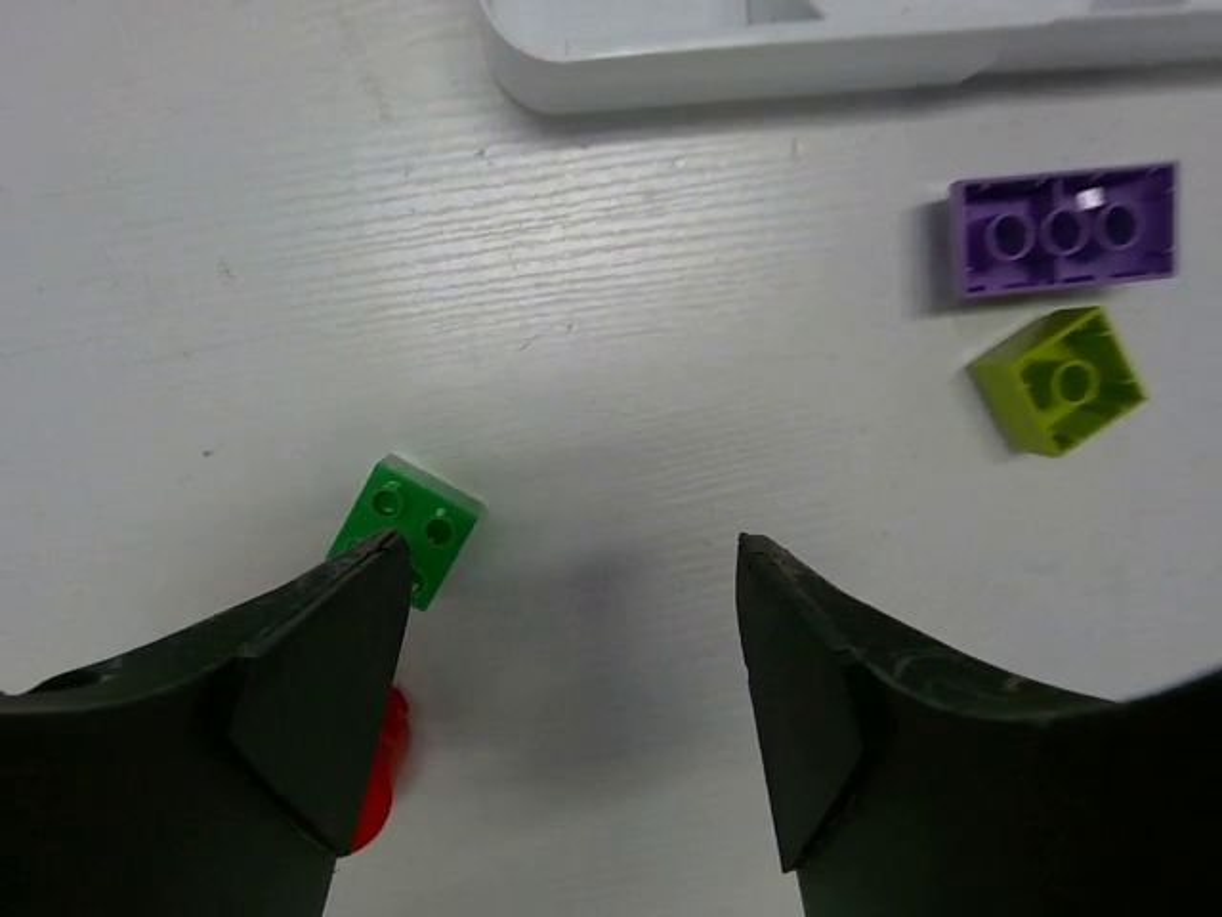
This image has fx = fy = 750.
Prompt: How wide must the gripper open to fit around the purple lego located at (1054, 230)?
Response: Around 3.2 cm.

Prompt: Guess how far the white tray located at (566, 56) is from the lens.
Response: Around 17.0 cm.

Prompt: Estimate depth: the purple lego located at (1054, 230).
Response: Around 21.2 cm.

